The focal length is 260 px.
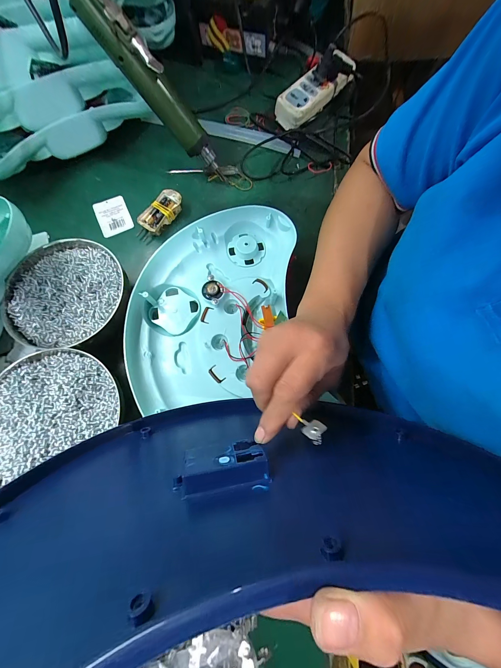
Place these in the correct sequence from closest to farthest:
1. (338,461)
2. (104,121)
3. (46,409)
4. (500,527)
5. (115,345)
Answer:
(500,527), (338,461), (46,409), (115,345), (104,121)

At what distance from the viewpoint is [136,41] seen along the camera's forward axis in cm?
29.2

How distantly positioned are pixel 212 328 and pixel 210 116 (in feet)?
1.284

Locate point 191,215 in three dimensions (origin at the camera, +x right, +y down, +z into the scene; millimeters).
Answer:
(-97, -197, 435)

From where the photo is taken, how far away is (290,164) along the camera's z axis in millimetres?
449

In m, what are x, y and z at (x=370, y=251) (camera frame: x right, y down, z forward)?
(0.131, -0.090, 0.286)

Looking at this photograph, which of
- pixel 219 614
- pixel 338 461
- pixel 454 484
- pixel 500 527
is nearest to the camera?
pixel 219 614

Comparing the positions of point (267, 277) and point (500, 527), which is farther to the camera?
point (267, 277)

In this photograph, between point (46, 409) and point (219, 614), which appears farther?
point (46, 409)

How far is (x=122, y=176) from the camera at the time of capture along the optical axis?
0.444 metres

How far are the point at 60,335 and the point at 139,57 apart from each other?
33.9 centimetres

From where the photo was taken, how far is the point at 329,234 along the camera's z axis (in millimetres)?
304

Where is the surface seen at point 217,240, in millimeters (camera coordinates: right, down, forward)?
(-47, -133, 372)

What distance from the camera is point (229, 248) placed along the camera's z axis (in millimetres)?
378

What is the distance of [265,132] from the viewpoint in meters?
0.437

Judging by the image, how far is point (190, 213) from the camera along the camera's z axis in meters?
0.434

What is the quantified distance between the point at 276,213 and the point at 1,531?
1.293 ft

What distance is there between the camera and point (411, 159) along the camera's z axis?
247 mm

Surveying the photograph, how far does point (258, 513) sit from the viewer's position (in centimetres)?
16.1

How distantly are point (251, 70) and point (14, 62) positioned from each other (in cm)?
34.6

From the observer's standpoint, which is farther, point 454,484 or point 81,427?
point 81,427

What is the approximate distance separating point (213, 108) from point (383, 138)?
35.2cm

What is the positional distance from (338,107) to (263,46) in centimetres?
16.4
